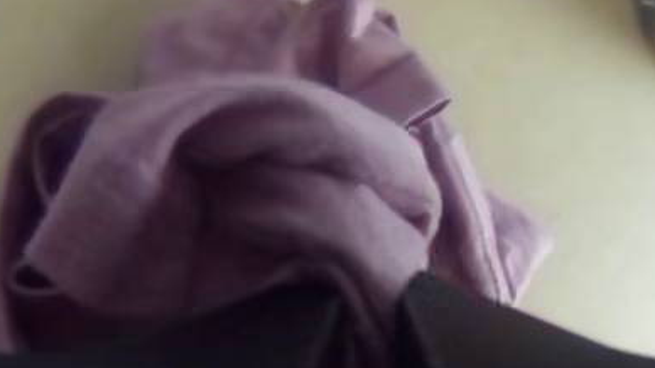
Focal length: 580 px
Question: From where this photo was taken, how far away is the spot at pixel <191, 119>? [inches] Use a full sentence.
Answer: Measured from the camera, the spot at pixel <191, 119> is 4.0in away.

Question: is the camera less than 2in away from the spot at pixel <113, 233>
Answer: No.

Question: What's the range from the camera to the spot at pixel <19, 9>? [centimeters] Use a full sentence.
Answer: In this image, the depth of the spot at pixel <19, 9> is roughly 25.7cm.

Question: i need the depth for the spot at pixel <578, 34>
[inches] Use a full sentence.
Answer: Seen from the camera, the spot at pixel <578, 34> lies at a depth of 13.6in.

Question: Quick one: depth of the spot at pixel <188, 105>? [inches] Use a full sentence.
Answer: From the viewpoint of this photo, the spot at pixel <188, 105> is 4.0in away.

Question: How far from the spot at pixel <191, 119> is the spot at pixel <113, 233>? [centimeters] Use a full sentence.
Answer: The estimated distance from the spot at pixel <191, 119> to the spot at pixel <113, 233> is 2.6cm.

